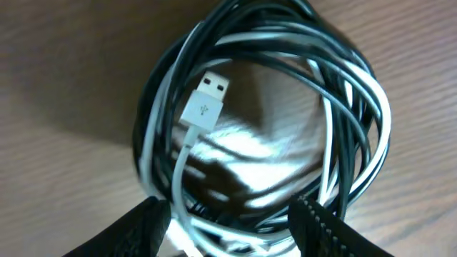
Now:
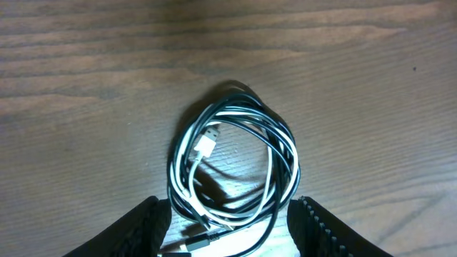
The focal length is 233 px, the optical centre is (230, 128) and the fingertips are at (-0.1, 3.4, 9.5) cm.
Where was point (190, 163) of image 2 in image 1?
[178, 147]
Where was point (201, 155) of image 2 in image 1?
[195, 134]
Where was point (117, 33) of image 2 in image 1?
out of view
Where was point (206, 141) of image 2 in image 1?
[202, 103]
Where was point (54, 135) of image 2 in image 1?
out of view
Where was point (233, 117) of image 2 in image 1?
[253, 45]
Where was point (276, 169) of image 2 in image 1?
[341, 140]
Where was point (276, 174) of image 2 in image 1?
[341, 149]
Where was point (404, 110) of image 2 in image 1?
out of view
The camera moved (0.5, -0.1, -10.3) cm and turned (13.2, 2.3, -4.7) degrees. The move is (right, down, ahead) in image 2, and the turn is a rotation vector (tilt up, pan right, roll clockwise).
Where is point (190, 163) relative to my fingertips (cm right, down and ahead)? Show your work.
Same point in image 1: (178, 147)
Lens distortion: small
Corrected for the turn = (178, 147) rotated by (-13.2, -2.3, 4.7) degrees = (162, 198)
Shift in y = 198 - 163 = 35 px
Pixels from centre = 198 - 128 = 70 px
Depth = (focal length × move down - pixels from centre × move ahead) / shift = (233 × (-0.1) - 70 × (-10.3)) / 35 = (-23.3 - (-721)) / 35 = 697.7 / 35 = 19.9 cm
Right of the camera = (x - centre x) × depth / focal length = (190 - 230) × 19.9 / 233 = -3.4 cm
Down from the camera = (y - centre y) × depth / focal length = (163 - 128) × 19.9 / 233 = 3.0 cm
From the fingertips = (right, down, depth) - fingertips = (-3.4, 3.0, 19.9) - (-0.1, 3.4, 9.5) = (-3.3, -0.4, 10.4) cm
Would the fingertips close on that exact spot? no
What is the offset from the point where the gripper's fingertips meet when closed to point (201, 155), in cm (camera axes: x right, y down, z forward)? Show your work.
Same point in image 1: (195, 134)
Lens distortion: small
Corrected for the turn = (195, 134) rotated by (-13.2, -2.3, 4.7) degrees = (181, 186)
Shift in y = 186 - 155 = 31 px
Pixels from centre = 186 - 128 = 58 px
Depth = (focal length × move down - pixels from centre × move ahead) / shift = (233 × (-0.1) - 58 × (-10.3)) / 31 = (-23.3 - (-597.4)) / 31 = 574.1 / 31 = 18.5 cm
Right of the camera = (x - centre x) × depth / focal length = (201 - 230) × 18.5 / 233 = -2.3 cm
Down from the camera = (y - centre y) × depth / focal length = (155 - 128) × 18.5 / 233 = 2.1 cm
From the fingertips = (right, down, depth) - fingertips = (-2.3, 2.1, 18.5) - (-0.1, 3.4, 9.5) = (-2.2, -1.3, 9.0) cm
Would the fingertips close on that exact spot? no
